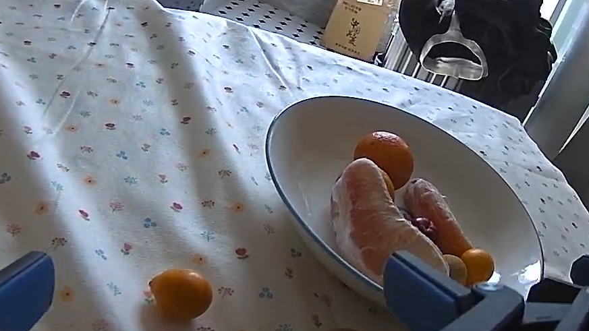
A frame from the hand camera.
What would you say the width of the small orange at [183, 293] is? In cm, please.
About 2.7 cm across.

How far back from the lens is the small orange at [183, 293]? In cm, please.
The depth is 22.2 cm.

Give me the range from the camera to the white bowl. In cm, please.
Close to 34.5 cm.

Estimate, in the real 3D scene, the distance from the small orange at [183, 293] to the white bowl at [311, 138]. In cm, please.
approx 16.3 cm

